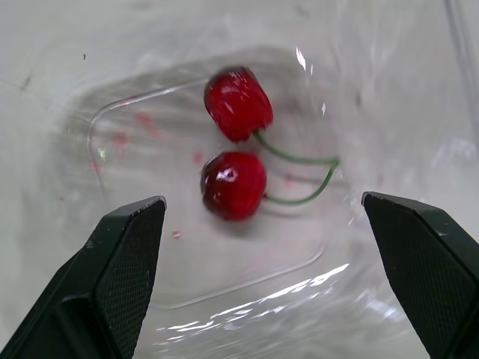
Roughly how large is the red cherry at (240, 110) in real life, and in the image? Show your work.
True size ≈ 3.0 cm
Edge pixels: (218, 73), (253, 131)
Size in pixels = sqrt((253 - 218)^2 + (131 - 73)^2) = 68 px
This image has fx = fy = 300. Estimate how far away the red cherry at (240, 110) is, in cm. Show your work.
Depth = focal length * true size / size in pixels = 300 * 3.0 / 68 = 13.2 cm
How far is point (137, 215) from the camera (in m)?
0.078
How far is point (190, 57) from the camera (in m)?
0.134
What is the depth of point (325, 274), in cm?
14.1
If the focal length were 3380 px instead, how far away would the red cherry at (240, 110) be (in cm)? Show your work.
Depth = focal length * true size / size in pixels = 3380 * 3.0 / 68 = 149.1 cm
